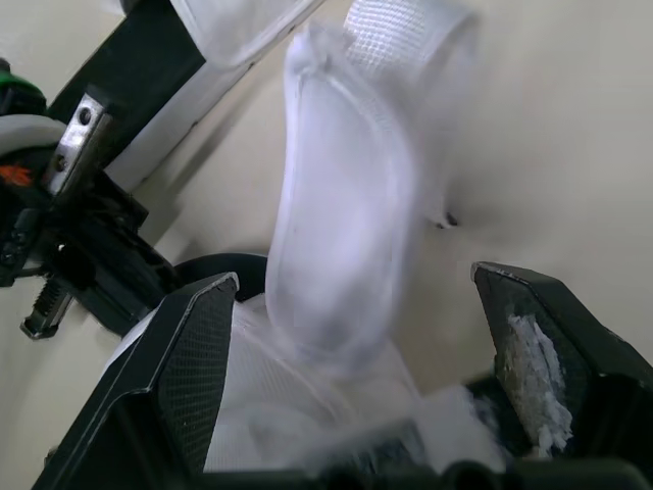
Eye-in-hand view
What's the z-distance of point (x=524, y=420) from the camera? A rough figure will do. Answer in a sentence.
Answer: The depth is 8 cm.
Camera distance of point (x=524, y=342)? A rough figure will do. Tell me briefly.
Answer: Approximately 8 cm.
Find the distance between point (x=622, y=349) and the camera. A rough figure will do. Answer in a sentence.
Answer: I'd say 6 cm.
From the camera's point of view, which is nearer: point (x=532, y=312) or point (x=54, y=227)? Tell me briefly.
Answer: Should be point (x=532, y=312).
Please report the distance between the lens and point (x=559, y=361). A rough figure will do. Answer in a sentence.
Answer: The depth is 7 cm.
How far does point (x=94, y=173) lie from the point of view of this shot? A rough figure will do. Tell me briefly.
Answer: Somewhere near 16 cm.
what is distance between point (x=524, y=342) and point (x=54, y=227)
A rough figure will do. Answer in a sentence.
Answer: They're about 16 cm apart.
